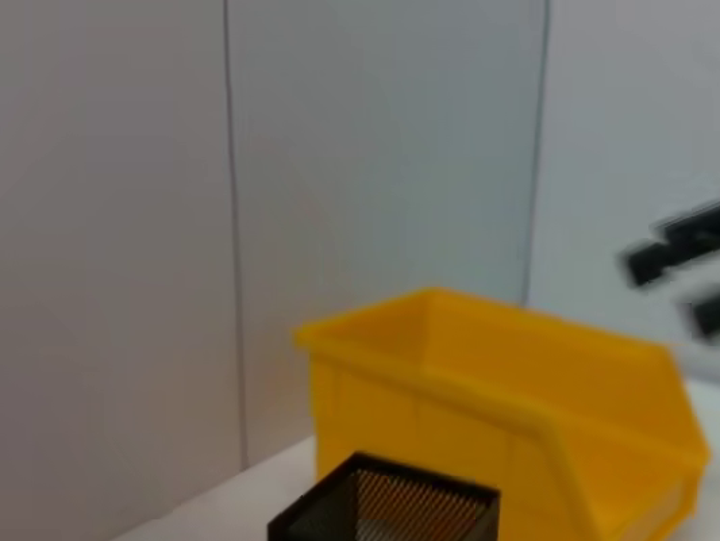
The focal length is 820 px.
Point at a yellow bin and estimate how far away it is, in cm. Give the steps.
Location: (599, 433)
Edges: (312, 396), (695, 499)
Size in the image = √((695 - 312)² + (499 - 396)²) = 397 px
Physical size ≈ 23.7 cm
Distance from the camera = focal length × physical size / size in the image = 820 × 23.7 / 397 = 49.0 cm
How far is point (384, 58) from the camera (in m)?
0.59
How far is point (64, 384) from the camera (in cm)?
43.9
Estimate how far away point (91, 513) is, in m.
0.47
